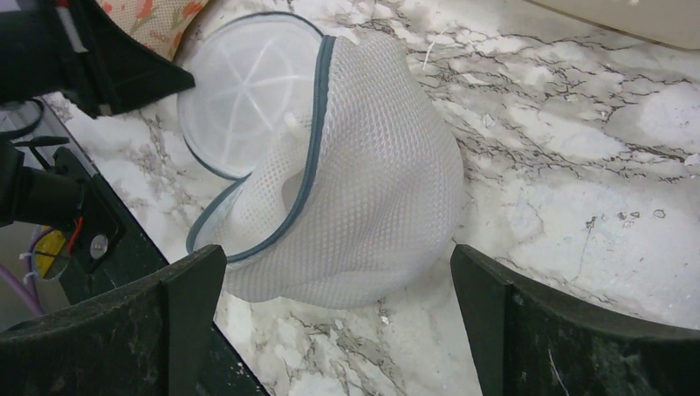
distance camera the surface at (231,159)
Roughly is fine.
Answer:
34 centimetres
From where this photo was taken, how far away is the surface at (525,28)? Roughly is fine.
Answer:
28 centimetres
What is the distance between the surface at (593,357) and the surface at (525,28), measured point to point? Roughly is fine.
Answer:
29 centimetres
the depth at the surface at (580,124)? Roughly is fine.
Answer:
25 centimetres
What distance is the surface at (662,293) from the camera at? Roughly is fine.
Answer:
21 centimetres
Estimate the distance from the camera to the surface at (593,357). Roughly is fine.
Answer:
6 centimetres
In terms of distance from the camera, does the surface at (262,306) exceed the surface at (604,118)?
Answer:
yes
